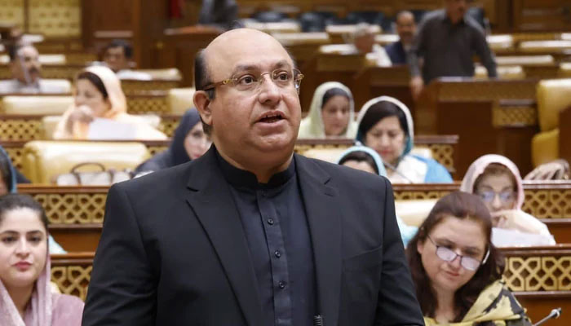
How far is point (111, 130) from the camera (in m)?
10.062
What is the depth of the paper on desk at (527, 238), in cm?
647.9
